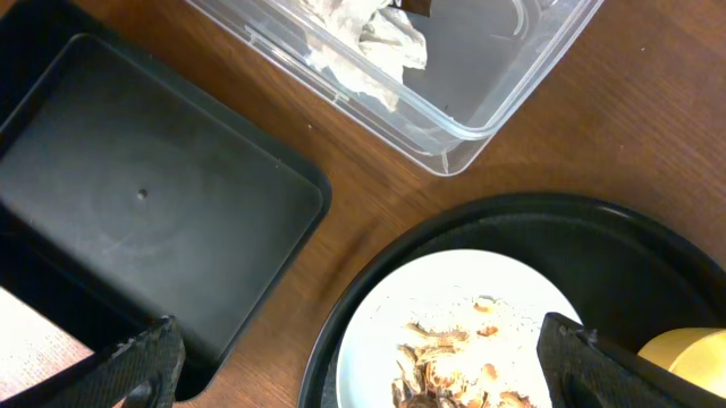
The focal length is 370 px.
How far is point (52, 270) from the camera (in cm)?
28.6
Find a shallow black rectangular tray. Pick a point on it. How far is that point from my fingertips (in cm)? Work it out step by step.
Where the fingertips would meet: at (360, 335), depth: about 9.5 cm
Shallow black rectangular tray: at (165, 207), depth: about 29.2 cm
Ahead = object depth - fingertip depth = 29.2 - 9.5 = 19.7 cm
Right of the fingertips: about -15.8 cm
Down from the fingertips: about -3.2 cm
Distance = sqrt(ahead^2 + right^2 + down^2) = sqrt(19.7^2 + (-15.8)^2 + (-3.2)^2) = 25.5 cm
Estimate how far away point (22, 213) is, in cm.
29.1
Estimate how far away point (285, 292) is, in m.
0.29
